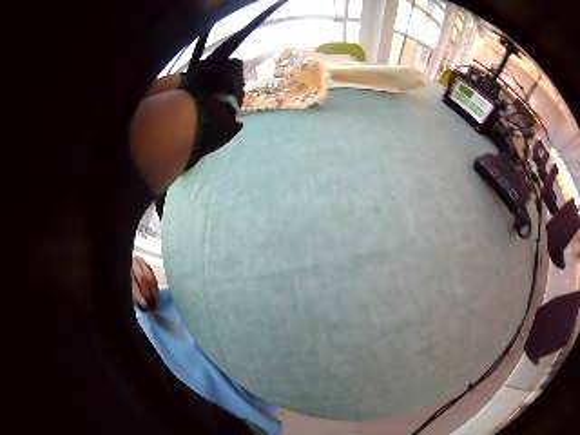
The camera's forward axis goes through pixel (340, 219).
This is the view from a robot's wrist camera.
### What's the depth of the spot at pixel (x=272, y=276) in this frame, in cm? A rough figure will do.
11 cm.

### How far into the scene is the spot at pixel (x=383, y=292), counting from the camera, in cm? A rough figure will do.
11 cm.

### The spot at pixel (x=272, y=276) from the spot at pixel (x=383, y=292), distance, in cm? A rough figure will do.
9 cm.

